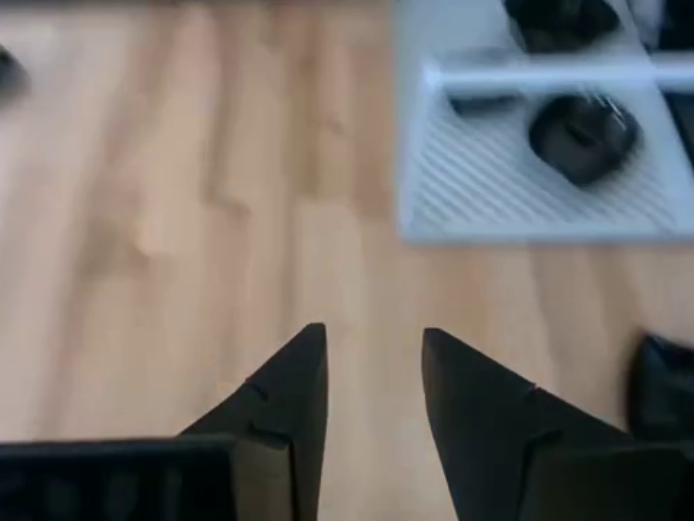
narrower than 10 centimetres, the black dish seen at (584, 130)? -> Yes
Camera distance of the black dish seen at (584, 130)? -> 36.5 centimetres
